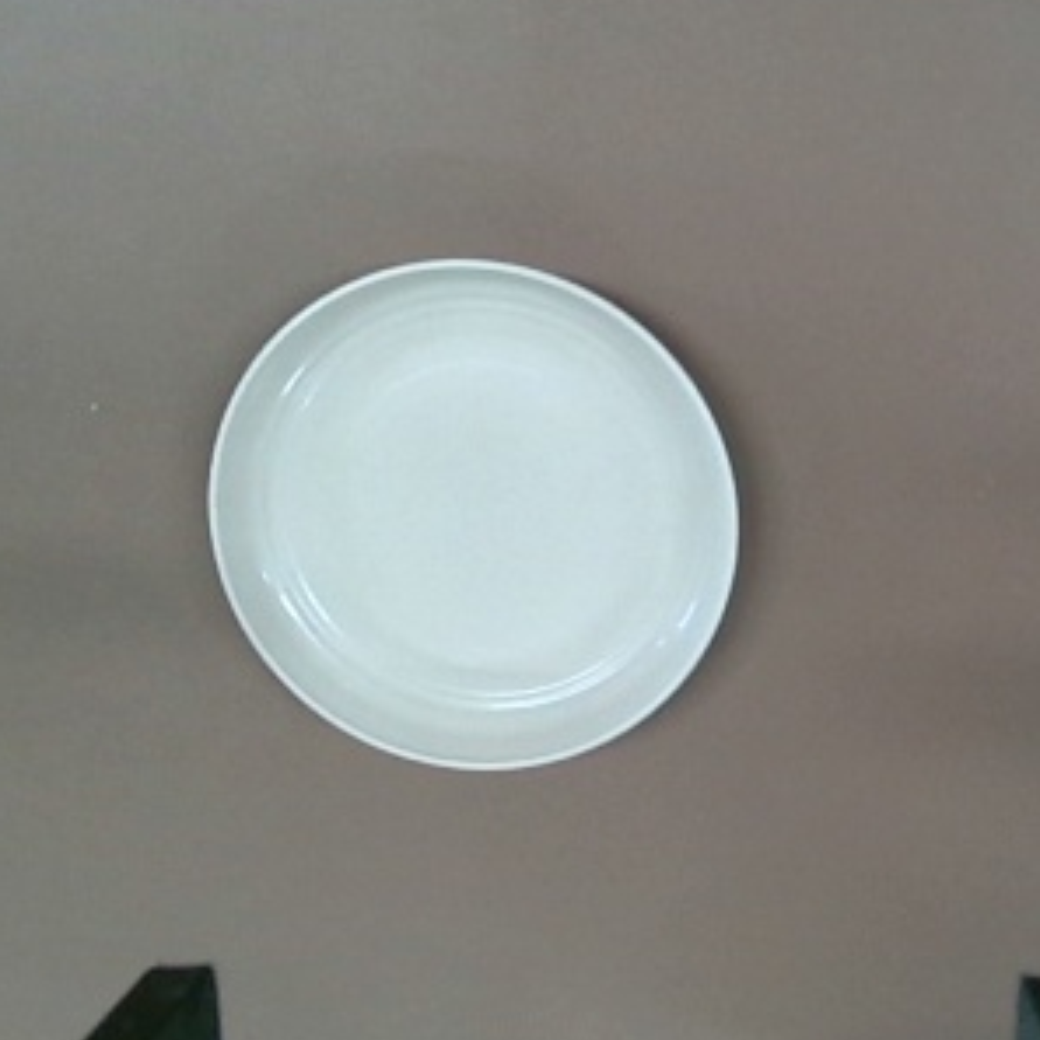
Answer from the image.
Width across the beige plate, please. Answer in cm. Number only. 20.0
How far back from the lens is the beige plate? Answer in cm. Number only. 52.7
